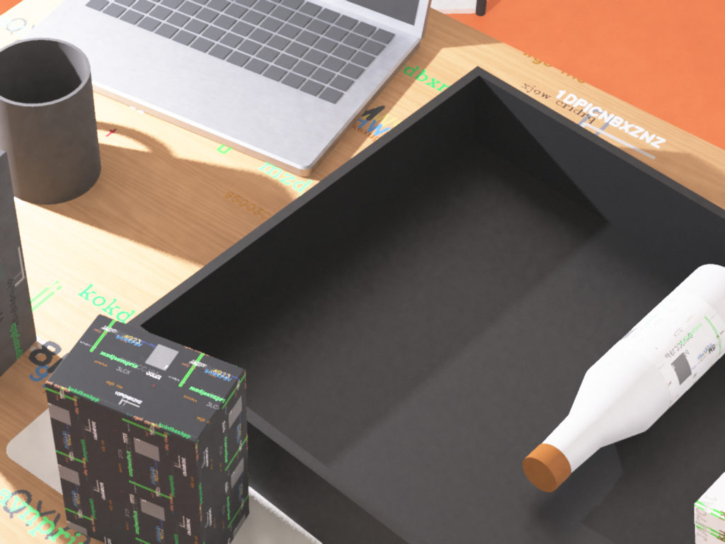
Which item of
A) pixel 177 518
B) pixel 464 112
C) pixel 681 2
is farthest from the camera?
pixel 681 2

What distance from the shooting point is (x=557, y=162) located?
1417mm

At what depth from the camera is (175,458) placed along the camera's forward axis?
107.2 centimetres

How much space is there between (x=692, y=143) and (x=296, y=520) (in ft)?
1.720

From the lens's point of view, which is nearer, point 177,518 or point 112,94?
point 177,518

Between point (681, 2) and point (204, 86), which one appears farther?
point (681, 2)

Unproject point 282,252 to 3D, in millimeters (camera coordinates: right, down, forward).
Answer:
(-62, -15, 1328)

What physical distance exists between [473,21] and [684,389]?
1760mm

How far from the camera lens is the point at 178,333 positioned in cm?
127.1

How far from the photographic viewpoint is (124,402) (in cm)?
107.0

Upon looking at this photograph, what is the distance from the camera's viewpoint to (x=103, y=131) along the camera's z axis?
1.475 meters

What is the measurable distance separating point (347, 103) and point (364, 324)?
0.249 meters

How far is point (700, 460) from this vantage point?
1248mm

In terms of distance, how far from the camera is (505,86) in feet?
4.649

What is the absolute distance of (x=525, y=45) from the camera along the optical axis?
2.896 metres

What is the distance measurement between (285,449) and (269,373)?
146 mm

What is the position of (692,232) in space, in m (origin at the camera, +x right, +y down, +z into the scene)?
(0.260, -0.031, 1.351)
